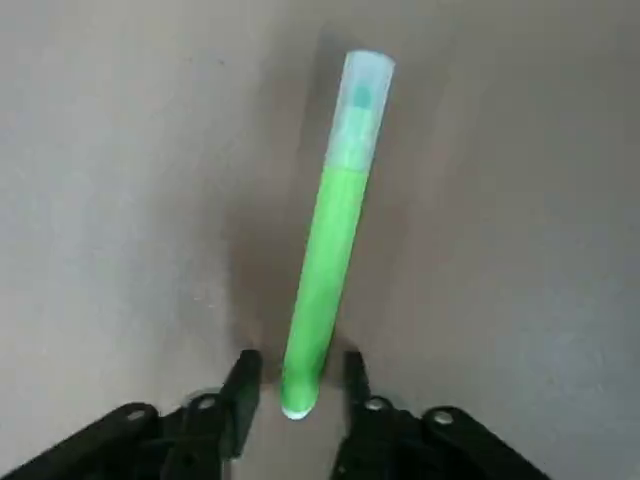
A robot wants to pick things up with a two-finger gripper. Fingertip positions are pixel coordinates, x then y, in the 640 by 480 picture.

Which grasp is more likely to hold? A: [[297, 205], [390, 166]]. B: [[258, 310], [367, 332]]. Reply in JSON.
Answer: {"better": "B", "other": "slips"}

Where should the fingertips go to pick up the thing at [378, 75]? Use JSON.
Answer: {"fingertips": [[275, 241], [379, 263]]}

